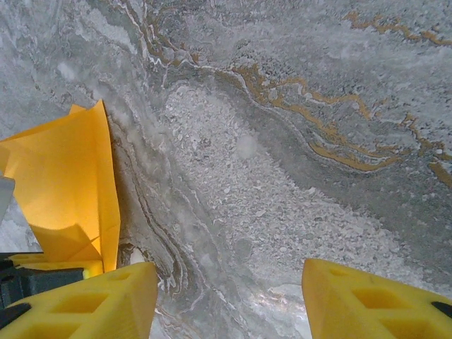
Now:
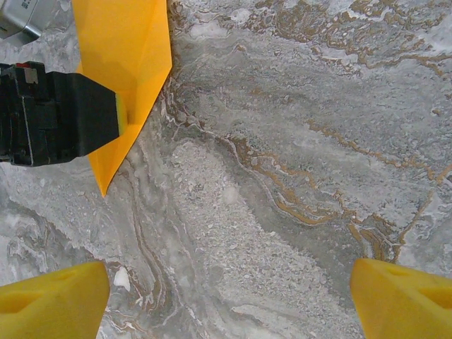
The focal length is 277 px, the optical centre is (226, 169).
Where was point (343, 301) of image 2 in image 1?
[430, 275]
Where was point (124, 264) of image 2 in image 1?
[137, 245]
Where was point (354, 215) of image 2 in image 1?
[441, 149]
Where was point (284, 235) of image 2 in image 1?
[329, 191]
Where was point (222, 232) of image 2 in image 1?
[243, 196]
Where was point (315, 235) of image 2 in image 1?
[376, 186]
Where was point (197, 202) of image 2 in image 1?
[206, 162]
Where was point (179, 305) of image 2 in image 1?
[205, 287]
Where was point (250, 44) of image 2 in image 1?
out of view
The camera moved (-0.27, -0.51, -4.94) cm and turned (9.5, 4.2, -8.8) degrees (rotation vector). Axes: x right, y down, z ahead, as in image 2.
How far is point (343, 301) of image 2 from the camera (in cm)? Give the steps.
In image 1: (430, 275)
Lens distortion: small
Corrected for the turn = (430, 275) rotated by (-9.5, -4.2, 8.8) degrees = (394, 355)
Shift in y = 355 - 301 = 54 px
Pixels from centre = 355 - 169 = 186 px
Depth = (focal length * move down - pixels from centre * move ahead) / shift = (277 * (-0.51) - 186 * (-4.94)) / 54 = (-141.27 - (-918.84)) / 54 = 777.57 / 54 = 14.4 cm
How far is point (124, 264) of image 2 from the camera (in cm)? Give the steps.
In image 1: (137, 245)
Lens distortion: small
Corrected for the turn = (137, 245) rotated by (-9.5, -4.2, 8.8) degrees = (93, 282)
Shift in x = 93 - 124 = -31 px
Pixels from centre = 93 - 226 = -133 px
Depth = (focal length * move right - pixels from centre * move ahead) / shift = (277 * (-0.27) - (-133) * (-4.94)) / (-31) = (-74.79 - 657.02) / (-31) = -731.81 / (-31) = 23.6 cm
